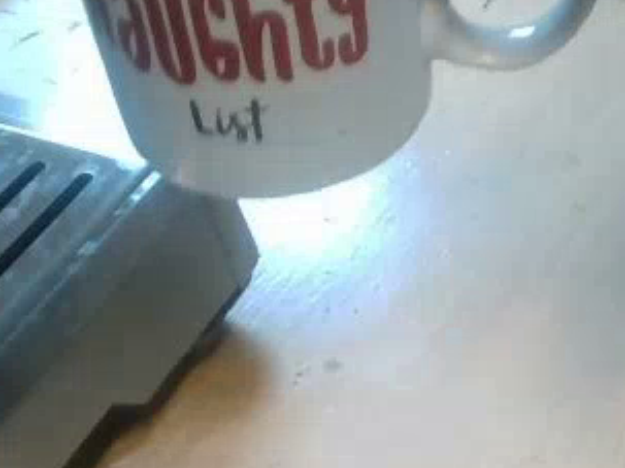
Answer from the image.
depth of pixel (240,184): 28.5 cm
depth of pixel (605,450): 34.1 cm
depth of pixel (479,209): 43.0 cm
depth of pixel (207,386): 37.1 cm
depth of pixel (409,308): 39.2 cm
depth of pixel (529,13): 53.0 cm
